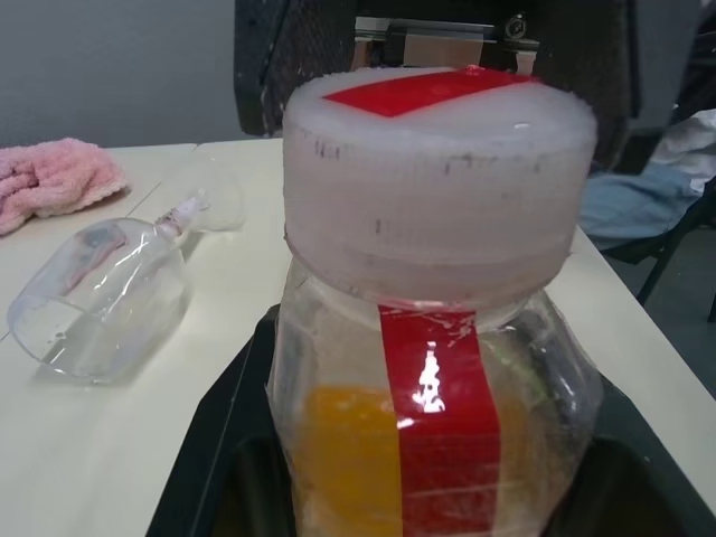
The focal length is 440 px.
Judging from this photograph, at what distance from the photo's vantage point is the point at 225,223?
1.308 ft

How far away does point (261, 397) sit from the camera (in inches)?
2.55

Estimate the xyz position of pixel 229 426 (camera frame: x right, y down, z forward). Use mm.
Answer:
(-18, 22, 61)

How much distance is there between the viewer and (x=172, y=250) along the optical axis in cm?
28.6

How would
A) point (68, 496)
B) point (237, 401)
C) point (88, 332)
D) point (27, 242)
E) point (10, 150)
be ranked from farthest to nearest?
point (10, 150) → point (27, 242) → point (88, 332) → point (68, 496) → point (237, 401)

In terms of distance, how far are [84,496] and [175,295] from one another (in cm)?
12.7

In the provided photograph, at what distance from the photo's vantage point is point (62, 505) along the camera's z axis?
0.619ft

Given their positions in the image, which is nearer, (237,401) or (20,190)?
(237,401)

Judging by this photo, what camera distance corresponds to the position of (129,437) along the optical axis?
21.6 cm

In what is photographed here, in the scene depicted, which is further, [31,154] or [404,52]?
[31,154]

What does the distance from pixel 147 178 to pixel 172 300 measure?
290 mm

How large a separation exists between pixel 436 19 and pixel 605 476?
9.2 centimetres

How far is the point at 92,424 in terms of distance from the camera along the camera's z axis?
224 millimetres

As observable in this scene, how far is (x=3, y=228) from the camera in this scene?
0.403 m

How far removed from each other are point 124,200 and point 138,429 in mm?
316

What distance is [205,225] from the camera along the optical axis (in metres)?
0.398

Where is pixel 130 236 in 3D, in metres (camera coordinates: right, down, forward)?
(-0.139, -0.020, 0.266)

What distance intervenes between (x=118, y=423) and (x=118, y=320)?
6.1 centimetres

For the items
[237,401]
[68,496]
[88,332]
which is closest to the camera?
[237,401]

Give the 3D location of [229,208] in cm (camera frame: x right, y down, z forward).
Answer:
(-12.4, -5.9, 42.3)

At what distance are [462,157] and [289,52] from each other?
0.029 m

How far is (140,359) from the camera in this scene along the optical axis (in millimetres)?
261

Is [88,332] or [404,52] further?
[88,332]
